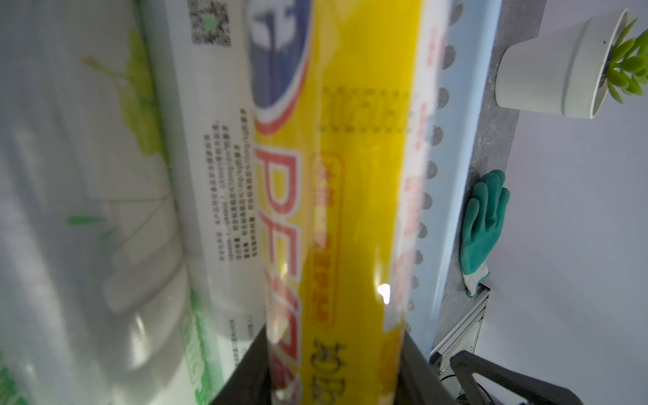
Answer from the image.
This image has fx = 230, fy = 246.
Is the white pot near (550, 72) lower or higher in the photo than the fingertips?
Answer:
higher
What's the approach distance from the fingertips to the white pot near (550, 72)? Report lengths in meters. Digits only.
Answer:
0.202
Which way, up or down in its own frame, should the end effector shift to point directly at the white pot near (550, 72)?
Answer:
up
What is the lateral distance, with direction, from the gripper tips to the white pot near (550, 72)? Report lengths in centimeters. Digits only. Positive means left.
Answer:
-23.2
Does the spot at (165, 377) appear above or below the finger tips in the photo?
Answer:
below
